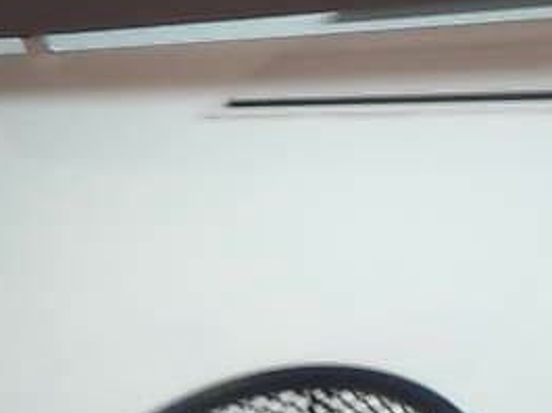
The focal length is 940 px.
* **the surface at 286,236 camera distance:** 47.2 centimetres
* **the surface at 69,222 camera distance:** 55.8 centimetres
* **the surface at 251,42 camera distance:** 78.9 centimetres
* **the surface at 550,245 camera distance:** 40.0 centimetres
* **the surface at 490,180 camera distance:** 46.6 centimetres
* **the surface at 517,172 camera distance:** 46.8 centimetres
